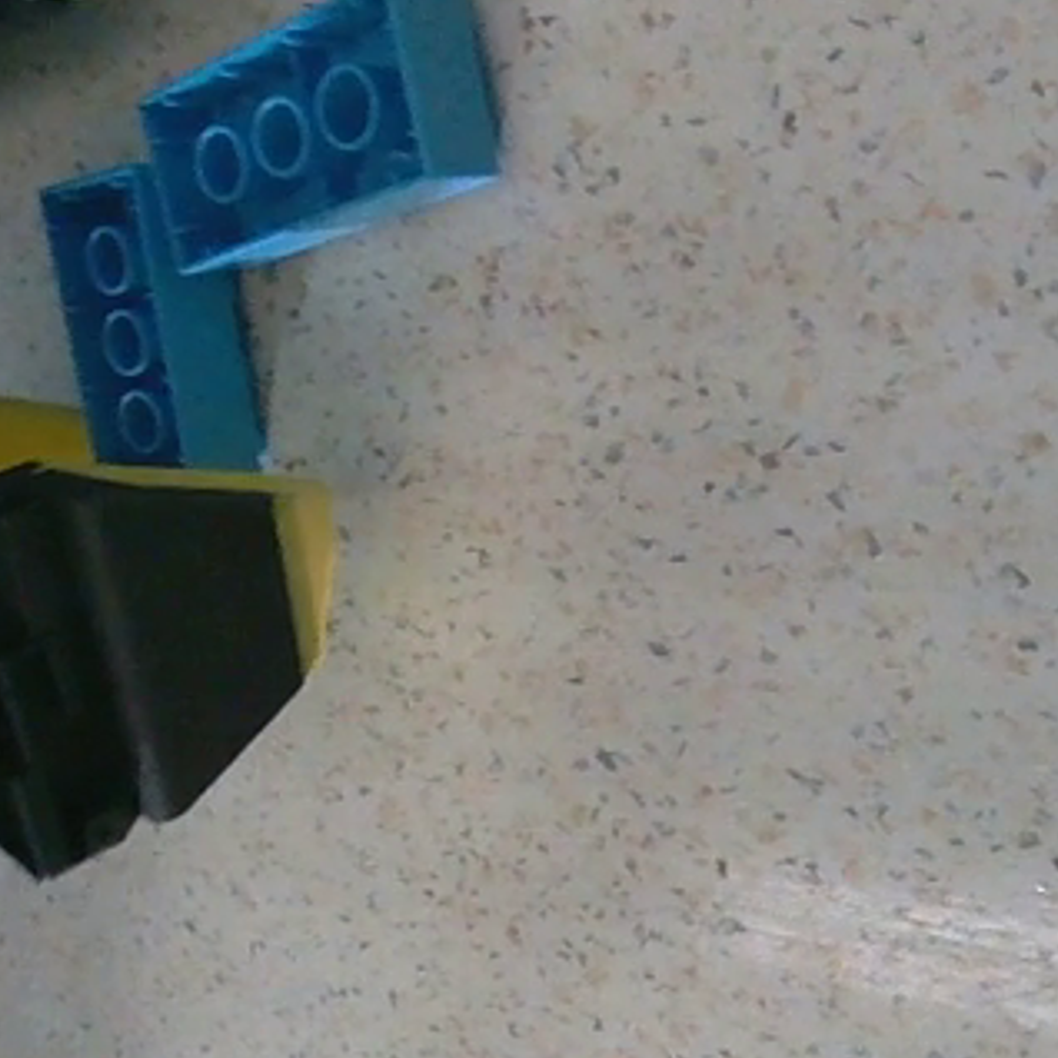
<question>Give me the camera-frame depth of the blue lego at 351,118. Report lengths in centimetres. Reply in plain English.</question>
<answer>Relative to the camera, the blue lego at 351,118 sits at a depth of 21.4 centimetres.</answer>
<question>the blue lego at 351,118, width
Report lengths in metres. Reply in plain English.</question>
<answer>The width of the blue lego at 351,118 is 0.034 metres.</answer>
